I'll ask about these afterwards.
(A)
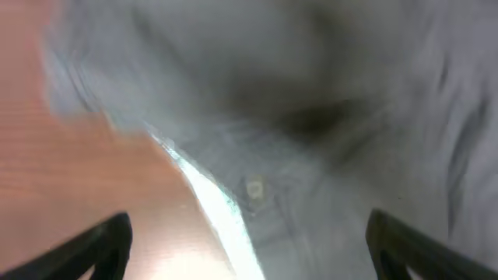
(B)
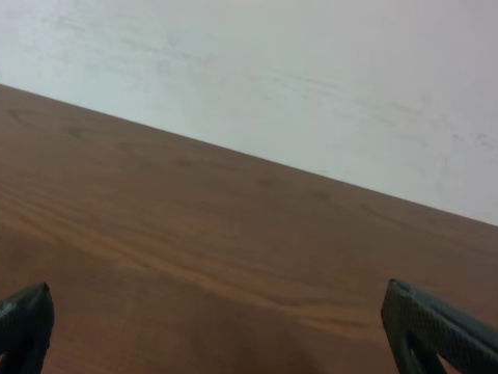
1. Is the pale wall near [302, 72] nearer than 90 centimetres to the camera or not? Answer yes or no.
yes
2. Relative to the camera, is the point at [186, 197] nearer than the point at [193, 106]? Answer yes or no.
yes
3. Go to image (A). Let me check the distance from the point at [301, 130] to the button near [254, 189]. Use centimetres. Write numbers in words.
seven centimetres
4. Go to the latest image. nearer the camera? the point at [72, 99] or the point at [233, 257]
the point at [233, 257]
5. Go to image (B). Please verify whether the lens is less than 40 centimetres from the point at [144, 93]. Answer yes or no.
no
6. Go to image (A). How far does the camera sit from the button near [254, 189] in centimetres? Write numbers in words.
twenty-four centimetres
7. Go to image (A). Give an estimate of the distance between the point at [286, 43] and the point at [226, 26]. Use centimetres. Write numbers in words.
six centimetres
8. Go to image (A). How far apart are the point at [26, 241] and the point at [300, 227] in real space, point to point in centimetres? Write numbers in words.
twenty-six centimetres
